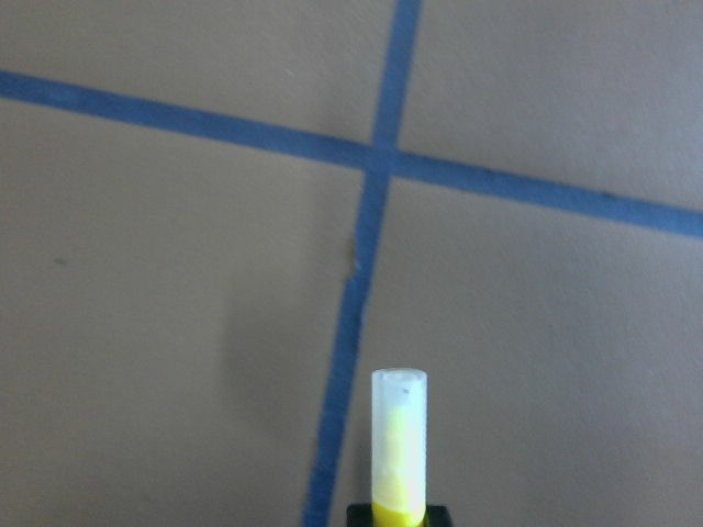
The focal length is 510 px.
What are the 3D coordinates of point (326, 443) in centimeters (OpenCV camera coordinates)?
(-1.0, 6.8, 19.0)

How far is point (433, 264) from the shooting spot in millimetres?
194

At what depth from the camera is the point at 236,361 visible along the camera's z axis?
0.623 feet

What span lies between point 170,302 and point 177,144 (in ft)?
0.20

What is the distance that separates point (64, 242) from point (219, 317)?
6.4 centimetres

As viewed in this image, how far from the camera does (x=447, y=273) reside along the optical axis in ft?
0.64

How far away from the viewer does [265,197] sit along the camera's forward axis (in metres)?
0.19

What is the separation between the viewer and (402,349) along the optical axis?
0.630 feet

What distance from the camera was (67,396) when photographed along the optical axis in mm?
187

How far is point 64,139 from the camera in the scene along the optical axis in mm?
191

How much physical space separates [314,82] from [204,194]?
0.06m

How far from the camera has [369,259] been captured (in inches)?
7.59

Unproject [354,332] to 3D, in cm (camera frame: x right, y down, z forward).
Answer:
(0.1, 2.7, 19.2)

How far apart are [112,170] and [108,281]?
0.137 feet

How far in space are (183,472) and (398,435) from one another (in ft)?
0.31

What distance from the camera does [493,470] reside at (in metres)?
0.19

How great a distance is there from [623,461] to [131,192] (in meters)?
0.21

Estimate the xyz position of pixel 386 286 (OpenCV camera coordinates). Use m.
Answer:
(0.013, 0.009, 0.193)
